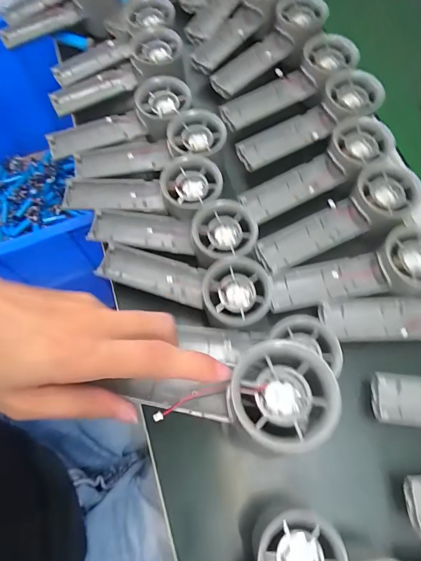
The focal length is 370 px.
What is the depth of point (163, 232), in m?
0.329
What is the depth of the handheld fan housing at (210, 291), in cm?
32.9
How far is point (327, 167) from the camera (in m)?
0.366
